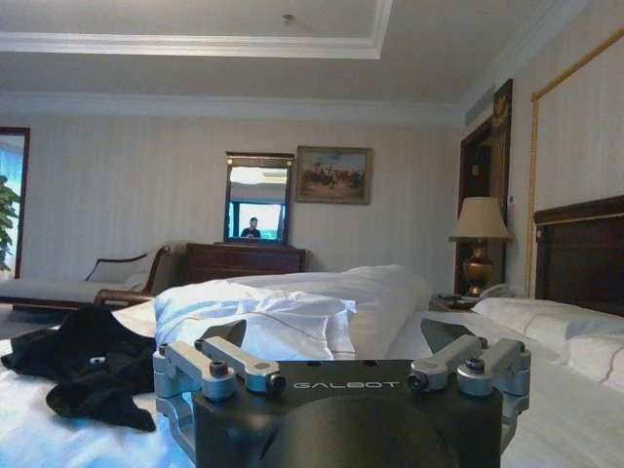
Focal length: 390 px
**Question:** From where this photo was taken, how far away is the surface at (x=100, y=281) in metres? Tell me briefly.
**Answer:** Looking through the camera, the surface at (x=100, y=281) is about 4.09m away.

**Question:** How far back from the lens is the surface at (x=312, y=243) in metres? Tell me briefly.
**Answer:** The estimated depth of the surface at (x=312, y=243) from the camera is 4.08m.

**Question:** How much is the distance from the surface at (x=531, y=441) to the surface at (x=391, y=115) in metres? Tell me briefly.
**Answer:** The straight-line distance between the surface at (x=531, y=441) and the surface at (x=391, y=115) is 3.80m.

